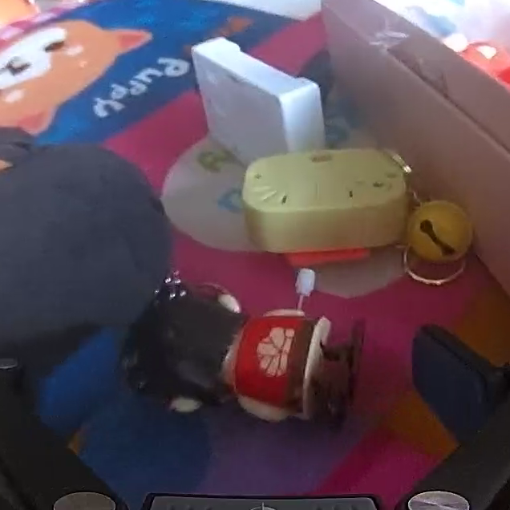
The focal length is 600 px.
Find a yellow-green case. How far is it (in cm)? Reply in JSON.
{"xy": [321, 194], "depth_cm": 19.4}
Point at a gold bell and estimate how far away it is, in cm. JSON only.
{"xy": [437, 228], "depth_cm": 18.1}
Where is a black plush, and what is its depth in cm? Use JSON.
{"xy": [35, 250], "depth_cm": 15.8}
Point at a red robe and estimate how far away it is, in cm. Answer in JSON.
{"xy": [269, 362], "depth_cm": 14.2}
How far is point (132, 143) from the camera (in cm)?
28.8
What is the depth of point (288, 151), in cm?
22.0
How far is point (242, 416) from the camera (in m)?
0.162
